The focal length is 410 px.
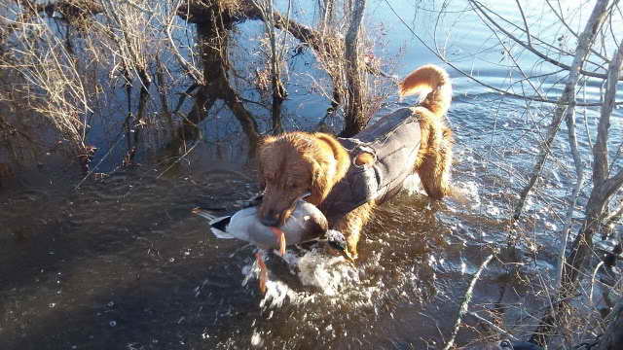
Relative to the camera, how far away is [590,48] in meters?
2.67

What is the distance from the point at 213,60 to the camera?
29.5ft

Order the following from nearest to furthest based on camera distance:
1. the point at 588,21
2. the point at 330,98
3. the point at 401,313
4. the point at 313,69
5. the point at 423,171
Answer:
the point at 588,21
the point at 401,313
the point at 423,171
the point at 330,98
the point at 313,69

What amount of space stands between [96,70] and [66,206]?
375cm

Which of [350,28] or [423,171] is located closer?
[423,171]

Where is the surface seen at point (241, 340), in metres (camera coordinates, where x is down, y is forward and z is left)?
(1.39, 3.48, 0.58)

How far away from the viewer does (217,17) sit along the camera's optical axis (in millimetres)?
10289

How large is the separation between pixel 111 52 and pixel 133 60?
362mm

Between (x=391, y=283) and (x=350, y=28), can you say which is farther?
(x=350, y=28)

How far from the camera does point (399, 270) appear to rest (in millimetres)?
4355

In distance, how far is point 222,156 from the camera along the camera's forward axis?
6.05 metres

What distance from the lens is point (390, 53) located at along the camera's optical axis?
9234 mm

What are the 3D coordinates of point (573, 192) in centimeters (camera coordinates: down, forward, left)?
(12, 282, -178)

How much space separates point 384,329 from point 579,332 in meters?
1.67

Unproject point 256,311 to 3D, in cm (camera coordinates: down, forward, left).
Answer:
(124, 375, 50)

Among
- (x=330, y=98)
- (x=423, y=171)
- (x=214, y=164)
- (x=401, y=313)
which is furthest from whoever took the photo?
(x=330, y=98)

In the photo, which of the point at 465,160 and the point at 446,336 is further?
the point at 465,160

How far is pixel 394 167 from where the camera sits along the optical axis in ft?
13.4

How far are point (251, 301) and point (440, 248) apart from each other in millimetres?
2241

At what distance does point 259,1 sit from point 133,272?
196 inches

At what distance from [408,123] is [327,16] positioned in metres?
3.07

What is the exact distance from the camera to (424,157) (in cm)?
470

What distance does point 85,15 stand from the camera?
324 inches
